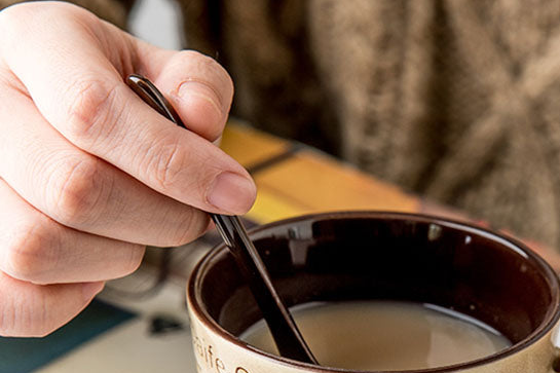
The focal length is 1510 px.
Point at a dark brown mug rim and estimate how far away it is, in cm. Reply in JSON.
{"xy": [384, 216], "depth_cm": 38.7}
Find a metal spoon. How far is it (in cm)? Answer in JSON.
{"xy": [240, 251], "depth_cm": 35.5}
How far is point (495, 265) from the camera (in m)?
0.381
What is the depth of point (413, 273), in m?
0.393
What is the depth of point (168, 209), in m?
0.365
